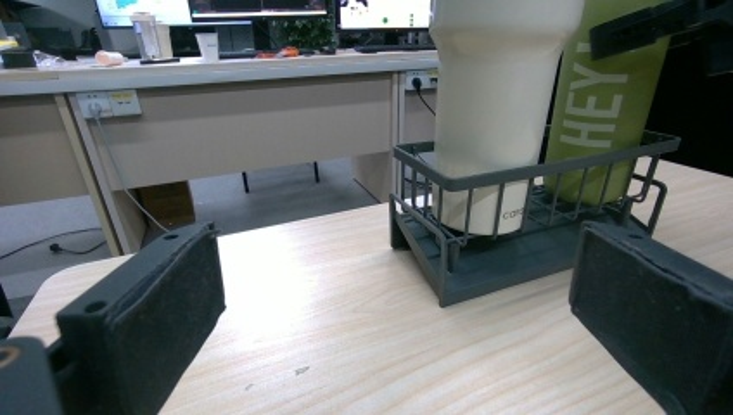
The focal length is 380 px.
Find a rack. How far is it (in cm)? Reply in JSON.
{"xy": [472, 263], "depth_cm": 30.5}
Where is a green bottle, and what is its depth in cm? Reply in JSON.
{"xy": [607, 87], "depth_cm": 28.2}
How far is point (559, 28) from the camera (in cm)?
22.1
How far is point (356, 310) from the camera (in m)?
0.286
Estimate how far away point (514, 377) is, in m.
0.227
